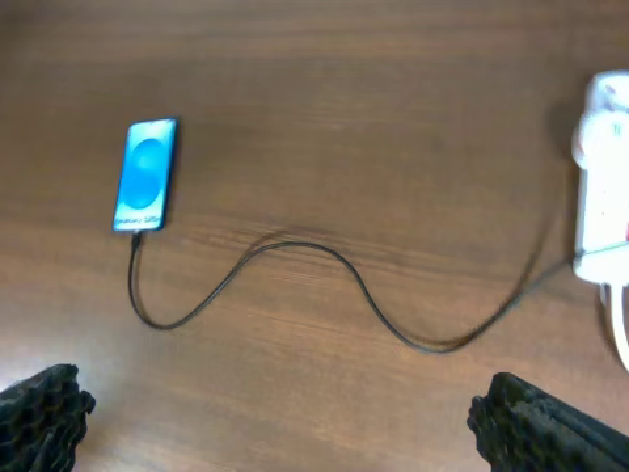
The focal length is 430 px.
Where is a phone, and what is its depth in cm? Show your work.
Pixel: (151, 135)
Endpoints: (137, 229), (153, 121)
Span in the image = sqrt((153 - 137)^2 + (229 - 121)^2) = 109 px
Physical span: about 15.5 cm
Depth = focal length * physical span / span in the image = 430 * 15.5 / 109 = 61.1 cm
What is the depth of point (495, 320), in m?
0.42
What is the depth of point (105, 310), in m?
0.54
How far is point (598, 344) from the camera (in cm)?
38.8
